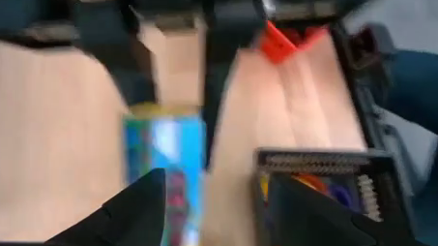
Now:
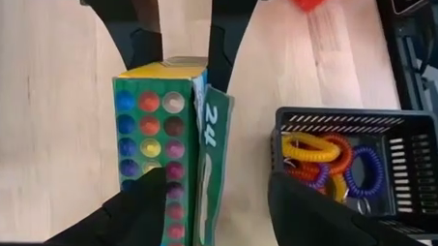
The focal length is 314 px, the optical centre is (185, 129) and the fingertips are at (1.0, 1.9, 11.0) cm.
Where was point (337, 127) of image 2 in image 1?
[311, 166]
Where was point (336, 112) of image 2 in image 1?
[309, 151]
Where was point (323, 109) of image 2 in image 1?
[296, 149]
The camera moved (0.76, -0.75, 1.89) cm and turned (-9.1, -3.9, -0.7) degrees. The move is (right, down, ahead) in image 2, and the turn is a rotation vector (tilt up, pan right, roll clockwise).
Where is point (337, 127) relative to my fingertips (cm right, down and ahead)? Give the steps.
In image 1: (311, 166)
Lens distortion: small
With the camera's turn undone = (311, 166) rotated by (9.1, 3.9, 0.7) degrees = (335, 118)
Disparity in y = 118 − 127 = -9 px, too small to triangulate
Depth ≈ 30.5 cm
Right of the camera = (x − centre x) × depth / focal length = (337 − 185) × 30.5 / 314 = 14.8 cm
Down from the camera = (y − centre y) × depth / focal length = (127 − 129) × 30.5 / 314 = -0.2 cm
From the fingertips = (right, down, depth) − fingertips = (14.8, -0.2, 30.5) − (1.0, 1.9, 11.0) = (13.8, -2.1, 19.5) cm
Would the fingertips close on that exact spot? no
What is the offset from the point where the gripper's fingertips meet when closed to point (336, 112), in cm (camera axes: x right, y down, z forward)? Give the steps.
In image 1: (309, 151)
Lens distortion: small
With the camera's turn undone = (309, 151) rotated by (9.1, 3.9, 0.7) degrees = (335, 103)
Disparity in y = 103 − 112 = -9 px, too small to triangulate
Depth ≈ 27.4 cm
Right of the camera = (x − centre x) × depth / focal length = (336 − 185) × 27.4 / 314 = 13.2 cm
Down from the camera = (y − centre y) × depth / focal length = (112 − 129) × 27.4 / 314 = -1.5 cm
From the fingertips = (right, down, depth) − fingertips = (13.2, -1.5, 27.4) − (1.0, 1.9, 11.0) = (12.2, -3.4, 16.4) cm
Would the fingertips close on that exact spot? no
